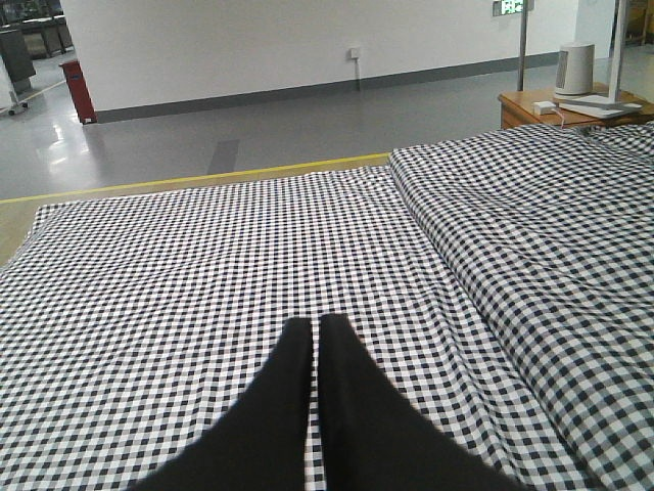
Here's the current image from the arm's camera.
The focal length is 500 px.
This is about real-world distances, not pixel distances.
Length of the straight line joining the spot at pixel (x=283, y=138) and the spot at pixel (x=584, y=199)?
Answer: 278.3 cm
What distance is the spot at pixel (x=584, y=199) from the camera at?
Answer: 97.1 cm
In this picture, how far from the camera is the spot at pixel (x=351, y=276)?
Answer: 97.6 cm
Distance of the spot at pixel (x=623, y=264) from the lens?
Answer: 76.5 cm
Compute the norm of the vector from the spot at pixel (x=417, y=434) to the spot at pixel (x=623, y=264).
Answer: 82.6 cm
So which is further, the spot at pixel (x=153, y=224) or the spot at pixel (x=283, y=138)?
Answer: the spot at pixel (x=283, y=138)
